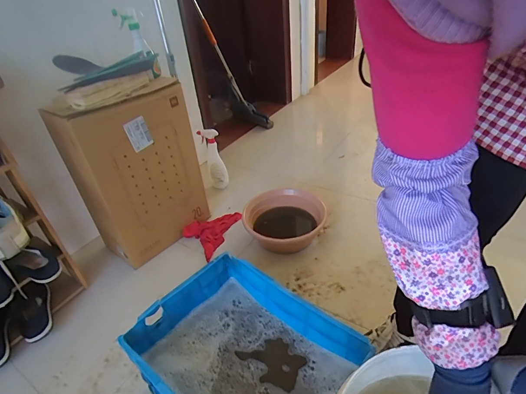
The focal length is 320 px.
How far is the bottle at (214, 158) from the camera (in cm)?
150.7
